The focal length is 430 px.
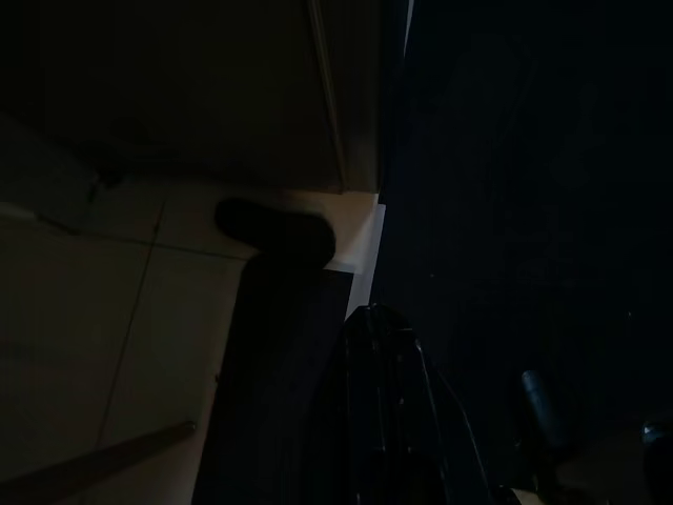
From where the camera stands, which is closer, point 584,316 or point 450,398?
point 450,398

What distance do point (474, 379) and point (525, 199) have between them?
0.26m

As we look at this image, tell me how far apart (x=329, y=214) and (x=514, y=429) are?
375 mm

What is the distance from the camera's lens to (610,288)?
562 millimetres

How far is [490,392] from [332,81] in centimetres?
42.6

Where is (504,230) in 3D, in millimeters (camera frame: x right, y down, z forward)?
(228, -28, 594)

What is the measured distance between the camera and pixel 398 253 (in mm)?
604

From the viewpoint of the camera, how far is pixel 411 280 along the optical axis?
0.59 meters

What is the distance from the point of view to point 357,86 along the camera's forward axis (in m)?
0.35

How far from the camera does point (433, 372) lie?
0.08 metres

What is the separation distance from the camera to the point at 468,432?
0.07 m

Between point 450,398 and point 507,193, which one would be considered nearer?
point 450,398

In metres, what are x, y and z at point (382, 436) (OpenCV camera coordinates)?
(0.007, 0.029, 0.067)

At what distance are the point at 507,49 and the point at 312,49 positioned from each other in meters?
0.47

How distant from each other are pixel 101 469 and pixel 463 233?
0.51m

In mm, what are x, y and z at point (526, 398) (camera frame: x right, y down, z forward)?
(234, 185, 537)

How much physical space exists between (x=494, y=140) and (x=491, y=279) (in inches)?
8.08

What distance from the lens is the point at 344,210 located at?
0.63 m

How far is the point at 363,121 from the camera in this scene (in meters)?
0.41

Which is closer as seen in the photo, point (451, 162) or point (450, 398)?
point (450, 398)

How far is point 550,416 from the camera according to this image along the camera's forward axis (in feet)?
1.72
